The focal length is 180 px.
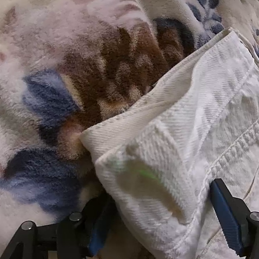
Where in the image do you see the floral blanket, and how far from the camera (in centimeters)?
(18, 54), 9.8 centimeters

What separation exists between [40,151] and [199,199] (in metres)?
0.11

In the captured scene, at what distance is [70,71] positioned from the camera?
0.369ft

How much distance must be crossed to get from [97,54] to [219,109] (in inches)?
3.74

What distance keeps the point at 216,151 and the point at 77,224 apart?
0.10 m

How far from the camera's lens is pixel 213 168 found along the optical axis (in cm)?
11.6

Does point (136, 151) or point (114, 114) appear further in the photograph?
point (114, 114)

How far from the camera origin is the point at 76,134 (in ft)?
0.37

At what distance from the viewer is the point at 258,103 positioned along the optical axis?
134 mm

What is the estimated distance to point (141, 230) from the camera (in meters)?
0.09

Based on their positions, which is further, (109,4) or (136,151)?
(109,4)

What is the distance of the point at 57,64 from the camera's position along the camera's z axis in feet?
0.36

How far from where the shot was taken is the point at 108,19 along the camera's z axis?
0.392 ft

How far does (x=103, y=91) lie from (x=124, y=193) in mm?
68

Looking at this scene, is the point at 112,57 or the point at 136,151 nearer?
the point at 136,151

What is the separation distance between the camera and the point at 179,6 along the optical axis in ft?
0.45

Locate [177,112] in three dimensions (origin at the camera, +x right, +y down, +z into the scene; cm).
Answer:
(2.6, -0.9, 9.4)

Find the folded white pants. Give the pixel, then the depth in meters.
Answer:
[209,123], 0.110 meters

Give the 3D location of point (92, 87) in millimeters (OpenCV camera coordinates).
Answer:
(-25, -28, 119)
